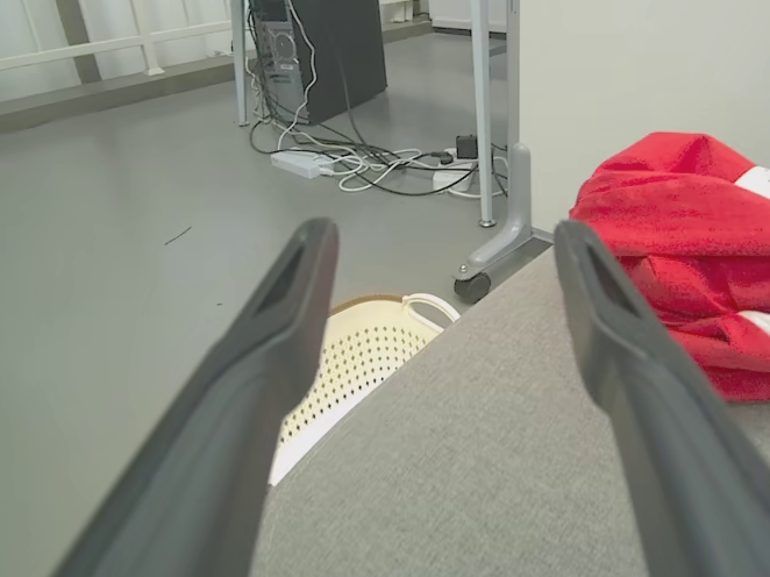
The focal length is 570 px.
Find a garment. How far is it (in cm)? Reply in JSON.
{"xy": [751, 250], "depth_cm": 26.2}
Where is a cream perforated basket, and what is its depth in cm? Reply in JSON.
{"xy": [379, 332], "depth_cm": 78.6}
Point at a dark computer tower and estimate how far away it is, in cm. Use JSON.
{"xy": [339, 14], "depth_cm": 192.0}
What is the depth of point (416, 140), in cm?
175.1
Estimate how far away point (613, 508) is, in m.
0.25
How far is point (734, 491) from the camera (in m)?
0.06
